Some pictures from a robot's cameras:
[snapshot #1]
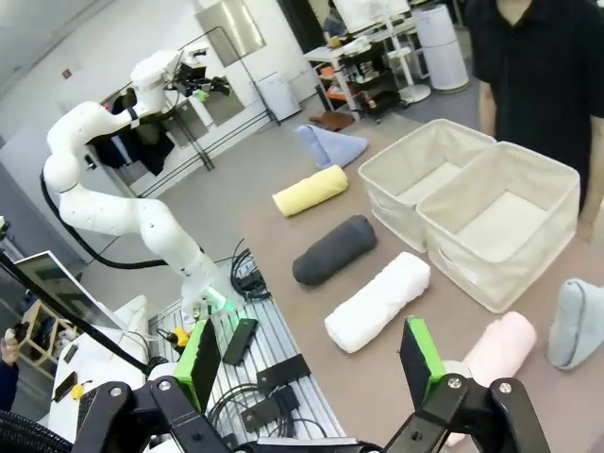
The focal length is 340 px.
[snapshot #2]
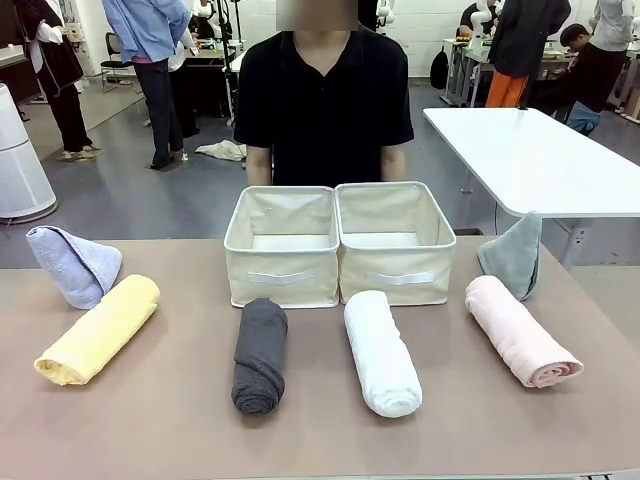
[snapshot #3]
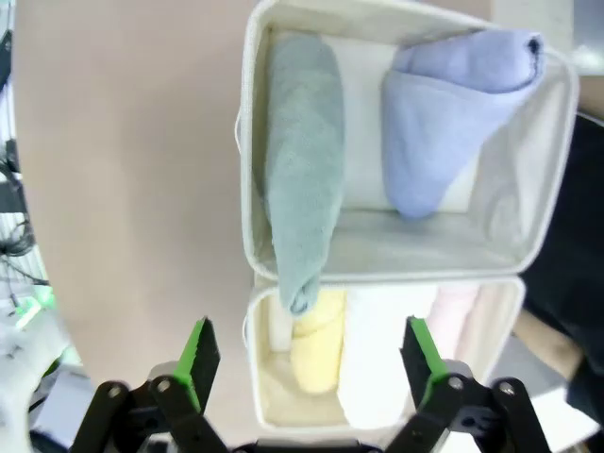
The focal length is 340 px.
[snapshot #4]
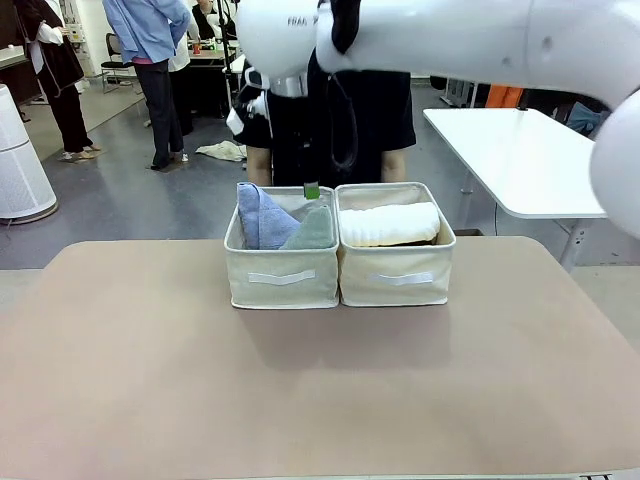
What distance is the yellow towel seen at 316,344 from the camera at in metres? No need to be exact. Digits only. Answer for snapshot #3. 0.4
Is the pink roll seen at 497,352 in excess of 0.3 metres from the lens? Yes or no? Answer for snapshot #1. yes
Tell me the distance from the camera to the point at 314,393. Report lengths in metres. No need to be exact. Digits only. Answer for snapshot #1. 0.7
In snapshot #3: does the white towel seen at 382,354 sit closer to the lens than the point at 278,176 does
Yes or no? no
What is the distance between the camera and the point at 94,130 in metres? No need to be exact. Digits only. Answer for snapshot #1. 0.9
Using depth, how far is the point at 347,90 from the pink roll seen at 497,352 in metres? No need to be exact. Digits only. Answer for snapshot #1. 3.1
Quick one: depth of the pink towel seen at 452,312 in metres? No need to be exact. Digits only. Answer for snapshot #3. 0.4
